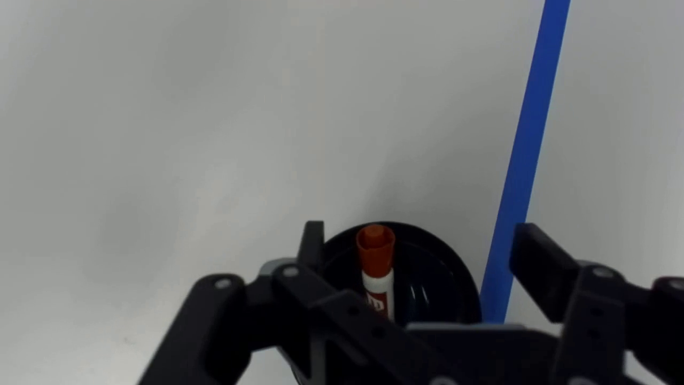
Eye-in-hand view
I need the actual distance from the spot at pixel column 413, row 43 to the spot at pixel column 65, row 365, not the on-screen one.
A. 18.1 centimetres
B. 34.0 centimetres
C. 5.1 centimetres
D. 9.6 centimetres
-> B. 34.0 centimetres
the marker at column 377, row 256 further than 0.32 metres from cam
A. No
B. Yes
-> A. No
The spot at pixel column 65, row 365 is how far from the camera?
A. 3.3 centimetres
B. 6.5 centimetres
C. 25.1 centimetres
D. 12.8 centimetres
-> C. 25.1 centimetres
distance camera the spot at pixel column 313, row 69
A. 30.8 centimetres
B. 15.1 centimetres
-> A. 30.8 centimetres
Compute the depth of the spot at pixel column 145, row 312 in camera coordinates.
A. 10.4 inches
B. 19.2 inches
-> A. 10.4 inches
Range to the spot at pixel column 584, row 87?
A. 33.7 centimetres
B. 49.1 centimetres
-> A. 33.7 centimetres
